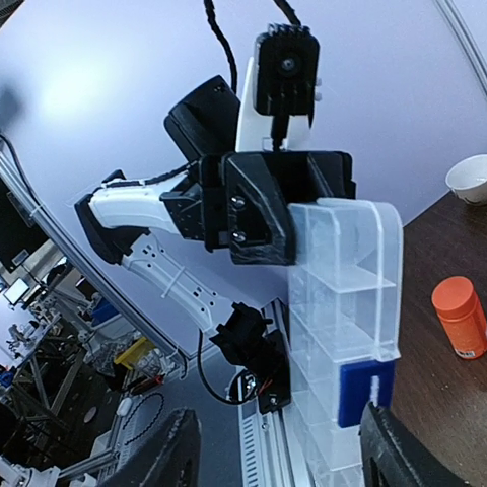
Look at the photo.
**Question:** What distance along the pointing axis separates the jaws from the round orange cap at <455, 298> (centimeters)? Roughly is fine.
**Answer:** It's 23 cm.

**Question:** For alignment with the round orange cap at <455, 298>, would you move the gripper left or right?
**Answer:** Right, judging by the image.

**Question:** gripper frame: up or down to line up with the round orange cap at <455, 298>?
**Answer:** Go down.

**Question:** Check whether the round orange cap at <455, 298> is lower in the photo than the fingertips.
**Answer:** No.

